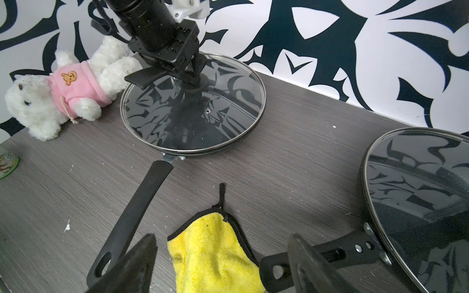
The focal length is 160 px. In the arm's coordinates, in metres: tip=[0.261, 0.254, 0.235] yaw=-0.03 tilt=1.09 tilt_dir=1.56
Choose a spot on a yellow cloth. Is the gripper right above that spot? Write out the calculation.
Yellow cloth: pixel (214, 267)
Spot straight below the gripper: (231, 262)
Error right in the image ≈ -0.025 m
Error up in the image ≈ -0.008 m
Image right, in the arm's axes = (cos(yaw), sin(yaw)) = (cos(-0.03), sin(-0.03)) = (1.000, -0.030)
Image up, in the arm's axes = (-sin(yaw), cos(yaw)) = (0.030, 1.000)
Move = error right × image right + error up × image up = -0.025 × (1.000, -0.030) + (-0.008) × (0.030, 1.000) = (-0.025, -0.007) m
New position = tip + move = (0.261, 0.254) + (-0.025, -0.007) = (0.236, 0.247) m
Distance to move = √((-0.025)² + (-0.007)²) = 0.026 m
Lined up (within 0.02 m)? 0.026 ≥ 0.02, so no
